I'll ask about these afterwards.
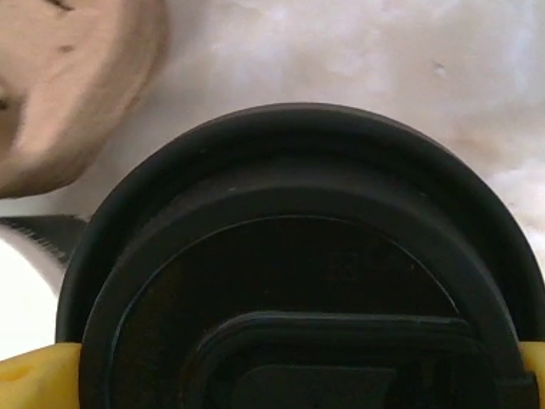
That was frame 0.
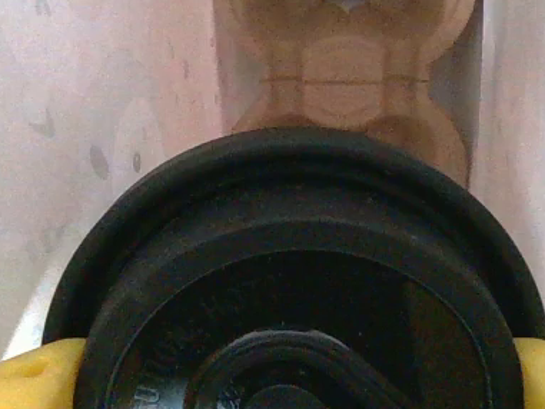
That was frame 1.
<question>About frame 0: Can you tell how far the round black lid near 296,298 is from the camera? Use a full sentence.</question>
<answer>Along the camera's viewing axis, the round black lid near 296,298 is 8.5 centimeters out.</answer>
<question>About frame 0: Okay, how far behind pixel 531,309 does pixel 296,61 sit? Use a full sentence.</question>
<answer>Measured from the camera, pixel 296,61 sits behind pixel 531,309 by 14.7 centimeters.</answer>
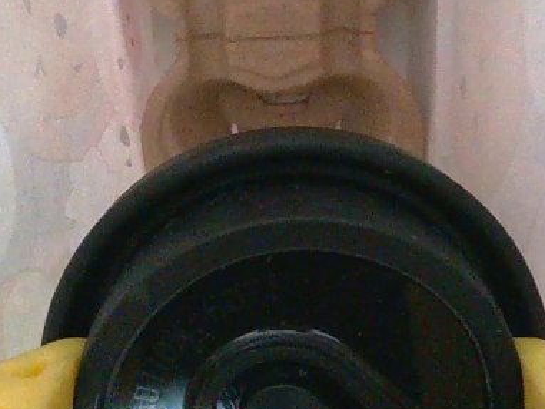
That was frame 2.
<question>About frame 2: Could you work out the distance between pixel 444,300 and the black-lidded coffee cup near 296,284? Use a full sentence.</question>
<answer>A string stretched from pixel 444,300 to the black-lidded coffee cup near 296,284 would measure 2.1 centimeters.</answer>
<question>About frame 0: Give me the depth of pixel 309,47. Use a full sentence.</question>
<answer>From where the picture was taken, pixel 309,47 is about 24.2 centimeters away.</answer>
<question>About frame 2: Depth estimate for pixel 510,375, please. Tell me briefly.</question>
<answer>Looking through the camera, pixel 510,375 is about 8.2 centimeters away.</answer>
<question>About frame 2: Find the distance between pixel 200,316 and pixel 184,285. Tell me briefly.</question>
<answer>The estimated distance from pixel 184,285 to pixel 200,316 is 0.6 centimeters.</answer>
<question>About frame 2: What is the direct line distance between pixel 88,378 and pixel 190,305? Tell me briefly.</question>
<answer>As the crow flies, pixel 88,378 to pixel 190,305 is 1.8 centimeters.</answer>
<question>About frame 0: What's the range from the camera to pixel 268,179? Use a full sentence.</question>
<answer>The distance between the camera and pixel 268,179 comes out to 8.3 centimeters.</answer>
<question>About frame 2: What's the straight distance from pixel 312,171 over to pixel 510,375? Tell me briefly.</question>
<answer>The distance separating pixel 312,171 and pixel 510,375 is roughly 4.2 centimeters.</answer>
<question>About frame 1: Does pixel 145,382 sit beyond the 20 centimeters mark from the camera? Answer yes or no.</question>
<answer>no</answer>
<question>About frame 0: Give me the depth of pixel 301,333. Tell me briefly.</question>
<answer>From the lens, pixel 301,333 is about 8.3 centimeters away.</answer>
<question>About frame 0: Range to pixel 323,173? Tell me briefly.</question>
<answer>In camera coordinates, pixel 323,173 has a depth of 8.5 centimeters.</answer>
